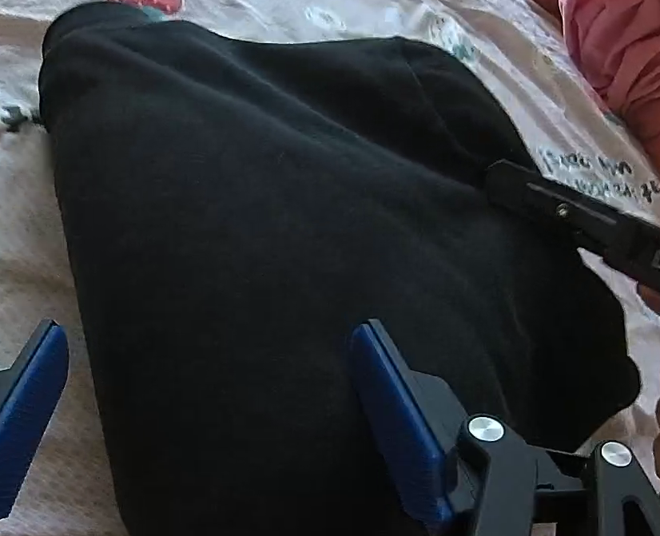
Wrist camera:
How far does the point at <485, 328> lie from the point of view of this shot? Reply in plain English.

The depth at the point at <485, 328> is 163 mm.

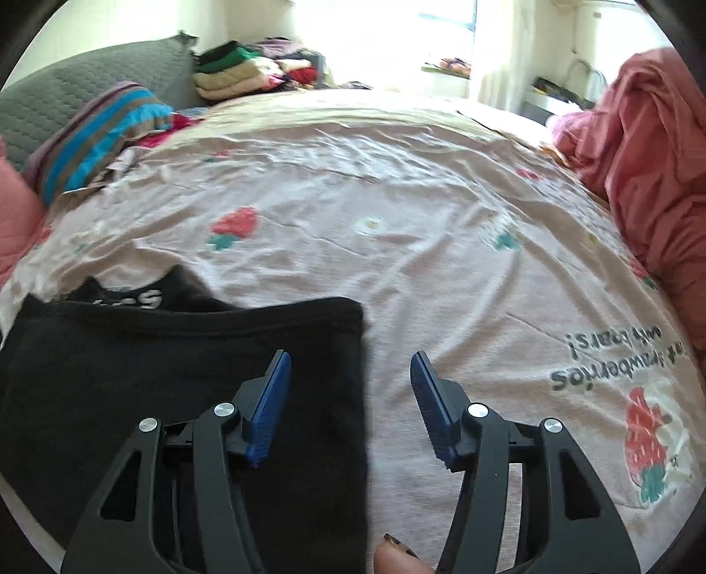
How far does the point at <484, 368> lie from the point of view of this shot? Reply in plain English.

The depth at the point at <484, 368> is 156 mm.

